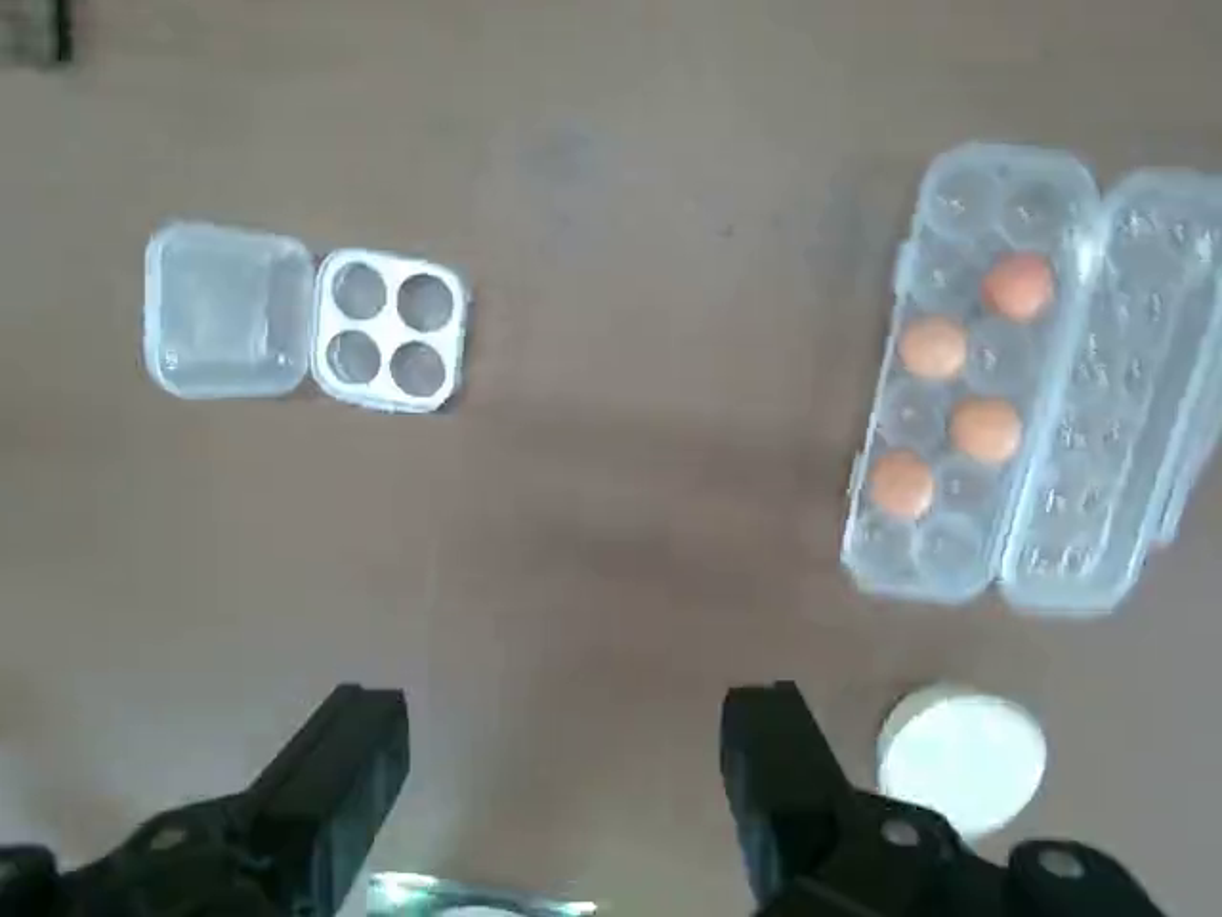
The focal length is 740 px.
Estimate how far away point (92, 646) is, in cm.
61.8
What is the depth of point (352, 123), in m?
0.513
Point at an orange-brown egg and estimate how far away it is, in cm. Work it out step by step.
Pixel: (902, 478)
Edges: (901, 451), (901, 518)
Span in pixels = 518 - 451 = 67 px
Actual span ~ 4.8 cm
Depth = focal length * actual span / span in pixels = 740 * 4.8 / 67 = 53.0 cm
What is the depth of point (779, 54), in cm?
48.9
